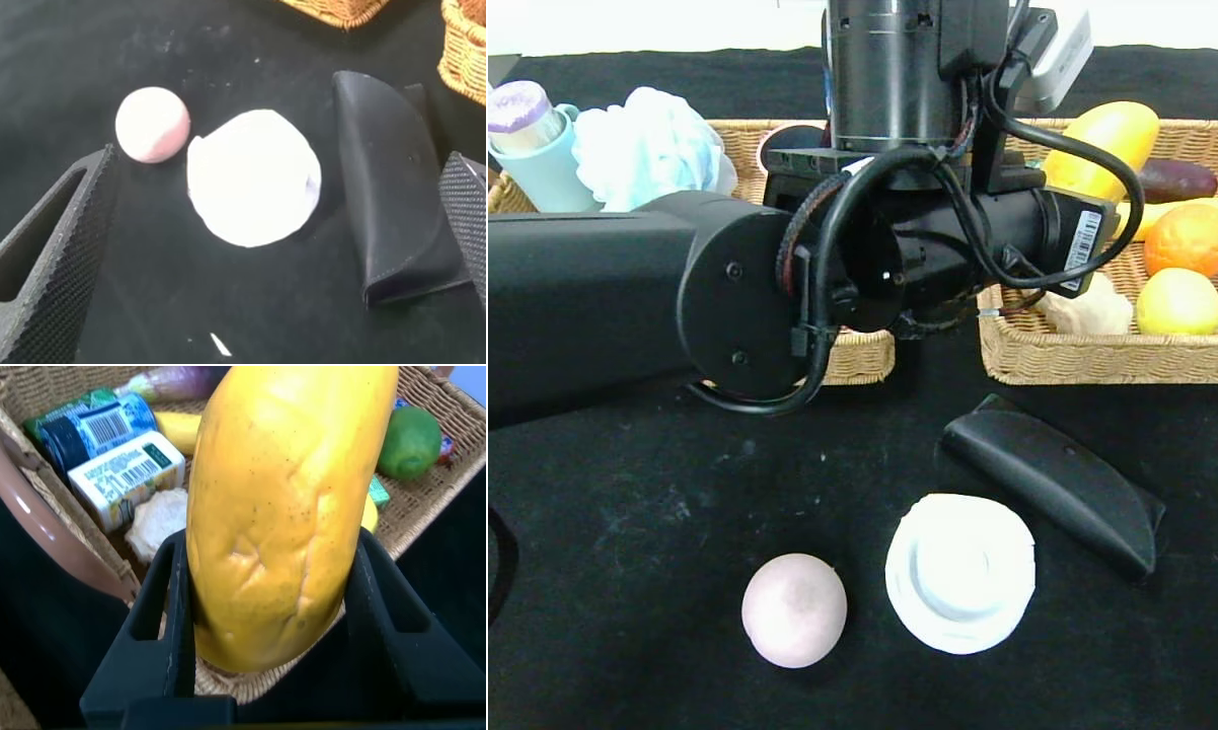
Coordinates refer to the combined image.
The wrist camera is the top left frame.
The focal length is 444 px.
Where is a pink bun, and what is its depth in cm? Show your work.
Position in the image: (151, 124)
Endpoints: (152, 87), (152, 163)
Apparent size = 163 - 87 = 76 px
True size ≈ 6.9 cm
Depth = focal length × true size / apparent size = 444 × 6.9 / 76 = 40.3 cm
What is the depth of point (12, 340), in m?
0.07
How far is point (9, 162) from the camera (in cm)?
48.3
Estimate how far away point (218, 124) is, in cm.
41.2
